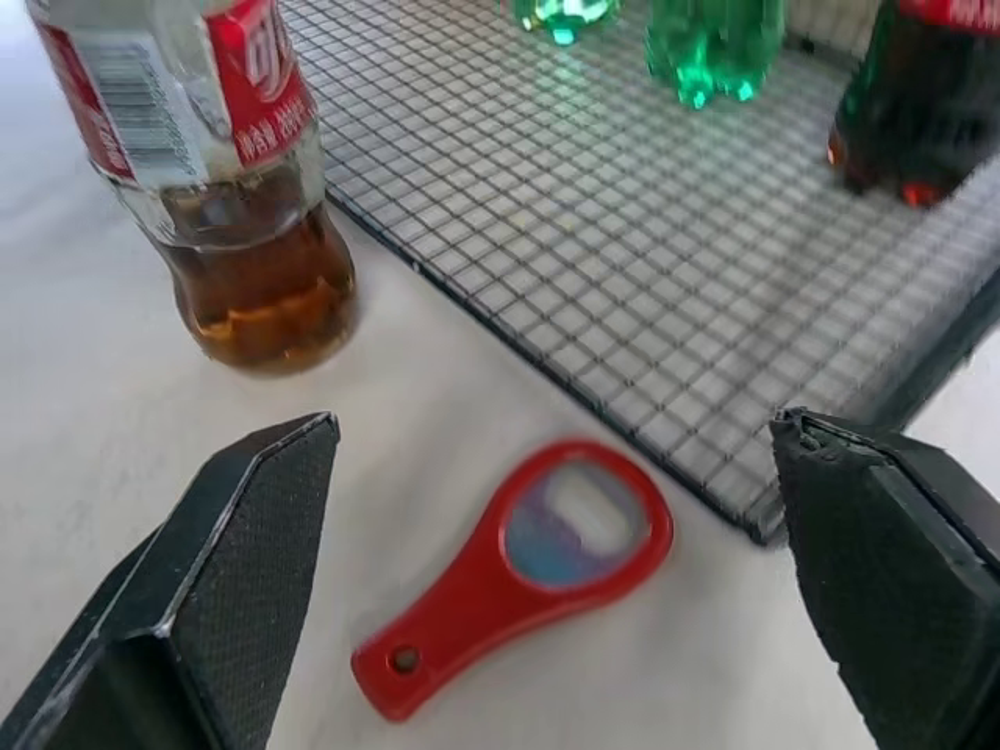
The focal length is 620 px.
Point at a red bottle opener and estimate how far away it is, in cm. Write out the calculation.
Pixel: (542, 558)
Edge pixels: (355, 674), (648, 478)
Size in pixels = √((648 - 355)² + (674 - 478)²) = 353 px
Actual size ≈ 9.2 cm
Depth = focal length · actual size / size in pixels = 620 · 9.2 / 353 = 16.2 cm
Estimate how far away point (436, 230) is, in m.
0.25
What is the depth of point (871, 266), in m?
0.24
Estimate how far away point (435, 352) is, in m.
0.21
